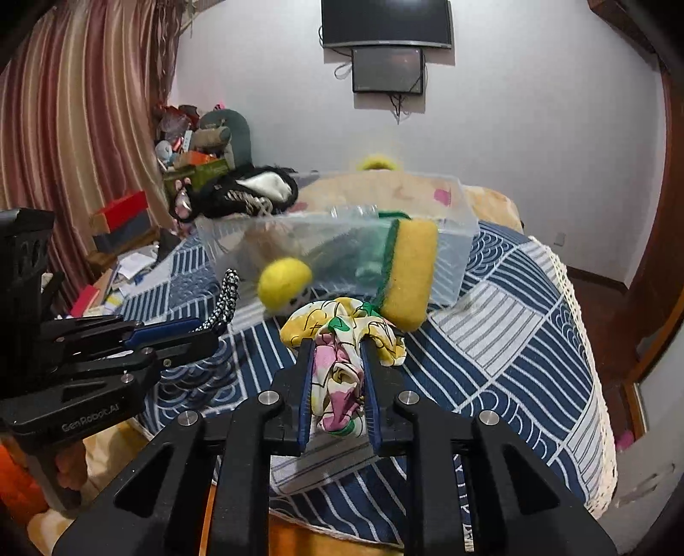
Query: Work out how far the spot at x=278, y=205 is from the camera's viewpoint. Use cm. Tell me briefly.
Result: The camera sees the spot at x=278, y=205 at a depth of 24.8 centimeters.
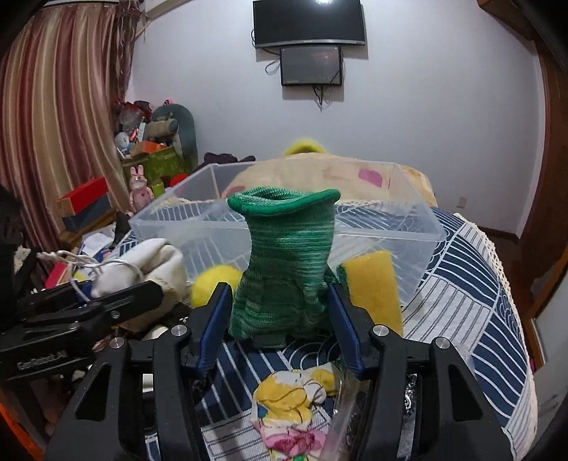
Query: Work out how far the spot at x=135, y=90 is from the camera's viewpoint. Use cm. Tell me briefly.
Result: The camera sees the spot at x=135, y=90 at a depth of 143.7 centimeters.
